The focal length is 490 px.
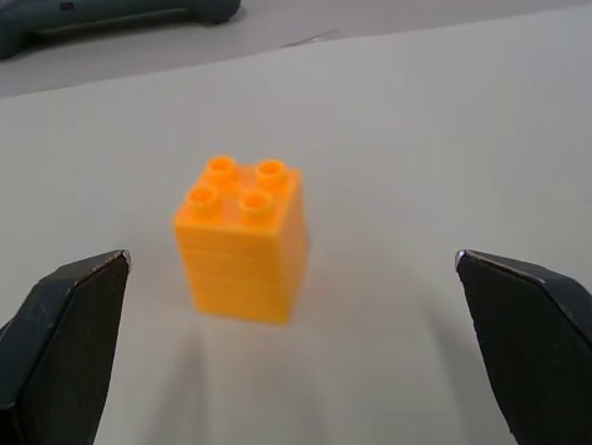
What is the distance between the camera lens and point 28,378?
0.057 m

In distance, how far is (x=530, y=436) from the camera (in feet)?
0.259

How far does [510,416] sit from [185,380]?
93mm

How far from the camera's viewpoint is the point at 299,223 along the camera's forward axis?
0.159 meters

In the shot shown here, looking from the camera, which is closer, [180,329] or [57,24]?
[180,329]

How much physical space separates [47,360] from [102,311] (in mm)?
22

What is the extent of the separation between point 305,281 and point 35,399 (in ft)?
0.394

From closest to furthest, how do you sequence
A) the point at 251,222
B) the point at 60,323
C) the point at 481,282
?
the point at 60,323
the point at 481,282
the point at 251,222

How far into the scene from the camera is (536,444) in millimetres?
78

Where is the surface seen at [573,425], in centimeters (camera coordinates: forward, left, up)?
(7.0, -3.9, -2.8)

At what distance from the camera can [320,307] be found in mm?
163

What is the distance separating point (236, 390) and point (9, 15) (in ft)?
1.132

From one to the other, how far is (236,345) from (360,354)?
0.127 ft

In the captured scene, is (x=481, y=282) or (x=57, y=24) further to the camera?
(x=57, y=24)

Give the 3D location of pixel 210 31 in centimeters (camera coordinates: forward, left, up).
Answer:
(39.4, 6.9, 15.3)

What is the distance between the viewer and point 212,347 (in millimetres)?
153

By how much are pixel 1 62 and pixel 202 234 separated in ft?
1.110

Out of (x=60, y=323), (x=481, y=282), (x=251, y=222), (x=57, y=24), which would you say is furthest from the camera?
(x=57, y=24)

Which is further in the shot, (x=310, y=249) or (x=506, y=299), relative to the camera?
(x=310, y=249)

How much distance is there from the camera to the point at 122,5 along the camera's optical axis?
0.359 m

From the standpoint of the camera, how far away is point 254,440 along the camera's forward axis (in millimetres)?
126

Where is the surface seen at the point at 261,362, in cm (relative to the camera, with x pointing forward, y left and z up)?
(14.7, 1.1, -4.2)

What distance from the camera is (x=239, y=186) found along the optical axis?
0.153 meters
